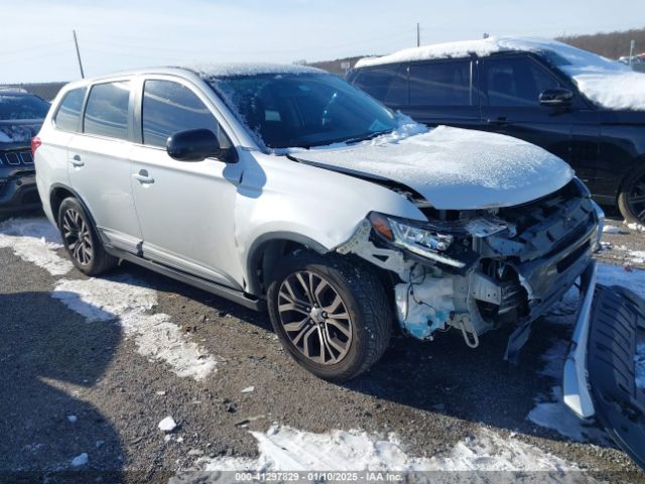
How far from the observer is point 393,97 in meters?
7.24

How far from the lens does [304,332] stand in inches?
129

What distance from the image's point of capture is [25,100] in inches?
325

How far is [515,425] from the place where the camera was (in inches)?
111

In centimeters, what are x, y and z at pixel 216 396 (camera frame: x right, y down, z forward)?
(-63, 91, 319)

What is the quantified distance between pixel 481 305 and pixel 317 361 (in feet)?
3.43

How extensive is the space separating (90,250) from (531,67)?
5.09 meters

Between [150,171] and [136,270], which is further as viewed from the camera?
[136,270]

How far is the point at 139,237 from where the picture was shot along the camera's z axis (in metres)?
4.29

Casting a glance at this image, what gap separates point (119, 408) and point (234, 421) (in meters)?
0.71

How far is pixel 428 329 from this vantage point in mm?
2818

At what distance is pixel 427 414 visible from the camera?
2.94 m

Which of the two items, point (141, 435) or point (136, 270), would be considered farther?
point (136, 270)

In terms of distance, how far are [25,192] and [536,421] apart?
667 cm

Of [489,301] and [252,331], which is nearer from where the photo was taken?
[489,301]

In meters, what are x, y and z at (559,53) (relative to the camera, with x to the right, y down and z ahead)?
(2.74, -2.17, 6.25)

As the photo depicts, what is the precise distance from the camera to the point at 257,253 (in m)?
3.33

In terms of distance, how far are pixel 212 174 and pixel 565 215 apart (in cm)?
218

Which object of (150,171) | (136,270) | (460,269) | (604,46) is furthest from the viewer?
(604,46)

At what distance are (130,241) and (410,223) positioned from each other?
2.62m

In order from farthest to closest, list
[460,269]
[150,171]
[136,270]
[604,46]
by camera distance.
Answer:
1. [604,46]
2. [136,270]
3. [150,171]
4. [460,269]

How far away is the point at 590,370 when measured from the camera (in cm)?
269

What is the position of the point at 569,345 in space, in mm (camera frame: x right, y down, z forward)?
(1309, 546, 2857)
